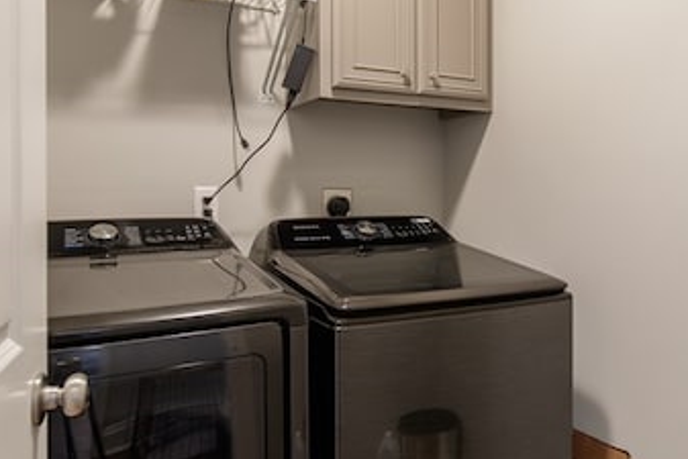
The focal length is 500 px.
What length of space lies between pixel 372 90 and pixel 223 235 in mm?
661

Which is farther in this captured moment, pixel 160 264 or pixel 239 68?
pixel 239 68

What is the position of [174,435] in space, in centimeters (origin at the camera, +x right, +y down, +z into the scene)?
(-31, 38, 101)

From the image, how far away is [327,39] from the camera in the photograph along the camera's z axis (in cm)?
153

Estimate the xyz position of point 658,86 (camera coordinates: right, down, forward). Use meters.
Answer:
(0.84, -0.38, 1.24)

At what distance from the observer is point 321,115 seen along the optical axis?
1875 millimetres

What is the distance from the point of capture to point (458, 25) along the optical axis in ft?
5.62

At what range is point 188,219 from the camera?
159 centimetres

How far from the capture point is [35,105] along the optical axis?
2.26 feet

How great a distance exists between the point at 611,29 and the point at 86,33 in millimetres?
1572

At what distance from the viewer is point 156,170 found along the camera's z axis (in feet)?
5.49

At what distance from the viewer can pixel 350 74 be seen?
5.14 feet

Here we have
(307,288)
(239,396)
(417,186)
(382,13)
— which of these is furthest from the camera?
(417,186)

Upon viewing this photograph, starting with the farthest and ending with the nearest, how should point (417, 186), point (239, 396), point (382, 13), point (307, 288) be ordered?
point (417, 186), point (382, 13), point (307, 288), point (239, 396)

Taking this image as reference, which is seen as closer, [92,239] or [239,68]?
[92,239]

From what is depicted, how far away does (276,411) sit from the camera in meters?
1.08

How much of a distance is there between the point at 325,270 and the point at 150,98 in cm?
83

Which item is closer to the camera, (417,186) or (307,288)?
(307,288)

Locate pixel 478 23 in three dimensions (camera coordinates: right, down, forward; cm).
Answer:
(50, -76, 175)

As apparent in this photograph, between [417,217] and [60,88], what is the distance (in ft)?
4.03

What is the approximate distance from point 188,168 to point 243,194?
20 centimetres

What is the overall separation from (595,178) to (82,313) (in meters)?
1.34

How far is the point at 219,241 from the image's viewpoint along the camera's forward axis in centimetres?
157
